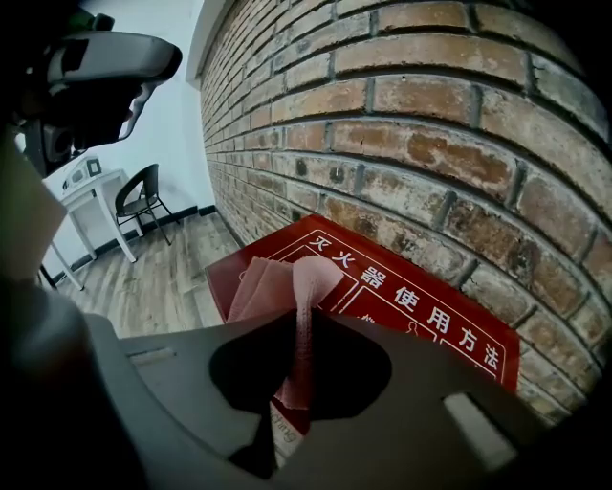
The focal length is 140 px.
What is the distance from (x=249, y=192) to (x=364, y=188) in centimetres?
47.2

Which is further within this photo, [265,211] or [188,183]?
[188,183]

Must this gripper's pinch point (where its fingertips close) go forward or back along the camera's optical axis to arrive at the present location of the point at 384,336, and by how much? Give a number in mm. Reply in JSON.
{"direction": "back", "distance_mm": 49}

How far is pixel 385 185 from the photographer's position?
0.16 meters

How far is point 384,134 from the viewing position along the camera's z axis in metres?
0.14

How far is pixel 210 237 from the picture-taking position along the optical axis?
110.2 cm

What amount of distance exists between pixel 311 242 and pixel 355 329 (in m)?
0.13

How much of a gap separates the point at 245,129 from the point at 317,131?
1.098 ft

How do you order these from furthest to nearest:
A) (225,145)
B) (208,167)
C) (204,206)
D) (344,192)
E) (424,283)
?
(204,206)
(208,167)
(225,145)
(344,192)
(424,283)

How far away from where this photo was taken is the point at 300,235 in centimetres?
19.9

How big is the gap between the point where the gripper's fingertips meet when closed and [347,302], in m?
0.05

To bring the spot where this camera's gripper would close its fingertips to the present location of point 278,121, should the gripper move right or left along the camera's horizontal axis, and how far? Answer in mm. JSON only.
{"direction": "left", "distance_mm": 54}

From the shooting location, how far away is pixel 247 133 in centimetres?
38.0

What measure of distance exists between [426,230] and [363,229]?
0.09m

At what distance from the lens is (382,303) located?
0.12 m

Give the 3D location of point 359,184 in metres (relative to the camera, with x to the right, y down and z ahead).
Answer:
(0.075, -0.081, 0.192)

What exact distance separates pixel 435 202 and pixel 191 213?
2.02 m

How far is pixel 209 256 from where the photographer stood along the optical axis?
0.92 meters

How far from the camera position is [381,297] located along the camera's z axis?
0.12 meters

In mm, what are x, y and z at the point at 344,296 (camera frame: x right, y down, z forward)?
(35, 51, 126)

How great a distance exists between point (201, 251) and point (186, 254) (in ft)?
0.41

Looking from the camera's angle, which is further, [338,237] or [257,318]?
[338,237]

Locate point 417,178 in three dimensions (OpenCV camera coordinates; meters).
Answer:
(0.125, -0.070, 0.132)

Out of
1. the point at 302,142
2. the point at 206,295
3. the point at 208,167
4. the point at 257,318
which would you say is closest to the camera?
the point at 257,318

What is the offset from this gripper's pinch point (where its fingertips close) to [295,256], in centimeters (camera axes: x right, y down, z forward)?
(-0.6, -3.5, 6.2)

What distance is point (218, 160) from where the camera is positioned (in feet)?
2.56

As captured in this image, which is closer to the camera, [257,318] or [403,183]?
[257,318]
